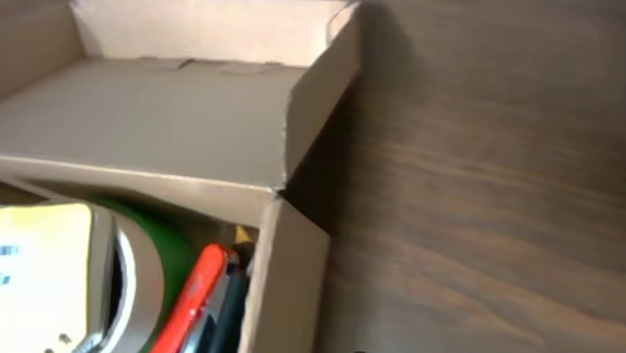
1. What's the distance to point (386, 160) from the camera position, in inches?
11.4 inches
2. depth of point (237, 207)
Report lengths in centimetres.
23.8 centimetres
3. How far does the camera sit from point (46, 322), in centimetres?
19.9 centimetres
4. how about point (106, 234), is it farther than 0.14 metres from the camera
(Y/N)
Y
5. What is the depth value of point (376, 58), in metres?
0.310 metres
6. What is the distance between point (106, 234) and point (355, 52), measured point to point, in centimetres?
16.9 centimetres
